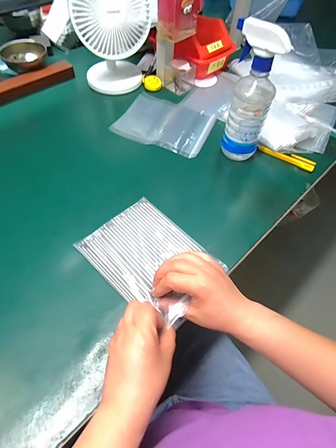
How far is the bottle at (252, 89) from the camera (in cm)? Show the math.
Endpoints: (265, 21), (245, 160)
Real span ~ 24.1 cm
Span in the image = sqrt((265 - 245)**2 + (160 - 21)**2) = 140 px
Focal length ~ 280 px
Depth = focal length * real span / span in the image = 280 * 24.1 / 140 = 48.2 cm
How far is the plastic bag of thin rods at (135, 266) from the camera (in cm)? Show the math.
Endpoints: (86, 236), (184, 320)
Real span ~ 18.8 cm
Span in the image = sqrt((184 - 86)**2 + (320 - 236)**2) = 129 px
Depth = focal length * real span / span in the image = 280 * 18.8 / 129 = 40.8 cm
